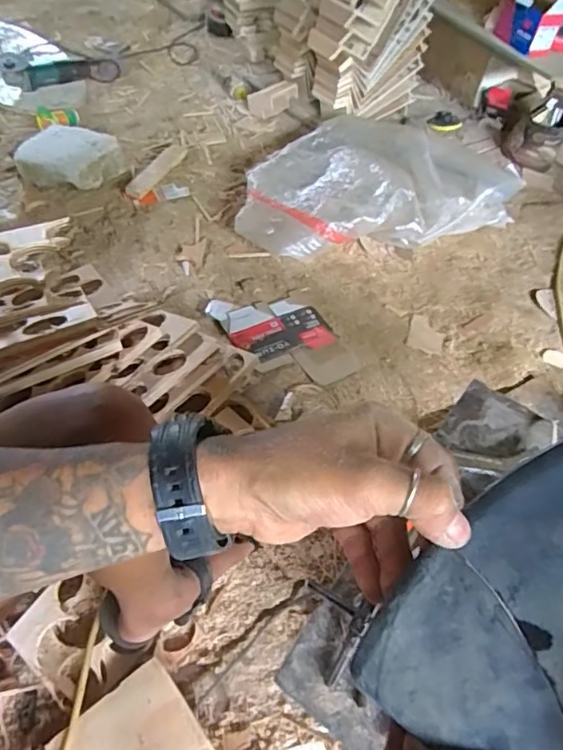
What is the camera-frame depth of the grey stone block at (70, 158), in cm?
136.9
